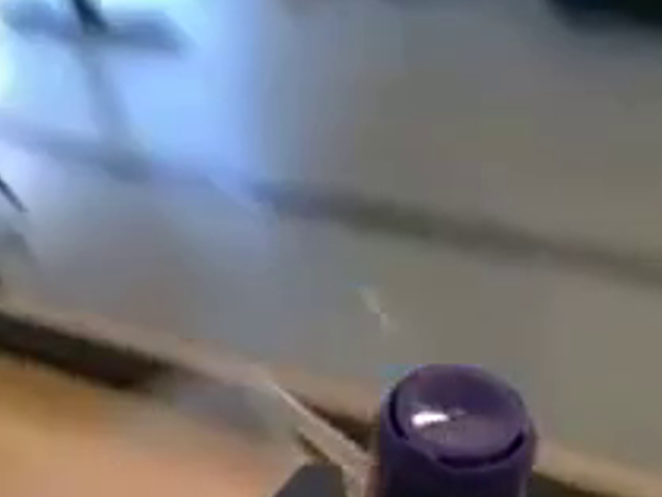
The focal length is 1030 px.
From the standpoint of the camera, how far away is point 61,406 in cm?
54.6

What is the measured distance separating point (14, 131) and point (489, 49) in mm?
1444

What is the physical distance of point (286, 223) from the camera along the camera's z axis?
2.456 meters

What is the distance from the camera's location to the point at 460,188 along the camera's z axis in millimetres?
2462

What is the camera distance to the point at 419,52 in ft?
10.261

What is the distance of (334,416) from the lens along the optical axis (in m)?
0.493

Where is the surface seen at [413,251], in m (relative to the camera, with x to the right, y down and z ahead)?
(0.179, 0.011, 2.276)

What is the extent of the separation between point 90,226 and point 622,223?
1.282 meters

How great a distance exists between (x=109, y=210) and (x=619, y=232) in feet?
4.121

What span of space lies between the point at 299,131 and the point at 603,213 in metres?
0.917

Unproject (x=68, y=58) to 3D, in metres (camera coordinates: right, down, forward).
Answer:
(-0.902, -0.645, 3.535)

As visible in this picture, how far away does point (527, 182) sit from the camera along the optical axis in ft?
8.018

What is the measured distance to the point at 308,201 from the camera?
99.35 inches

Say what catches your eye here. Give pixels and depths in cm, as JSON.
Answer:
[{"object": "upright purple marker", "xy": [445, 492], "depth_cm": 7.0}]

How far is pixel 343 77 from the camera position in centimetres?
307.1
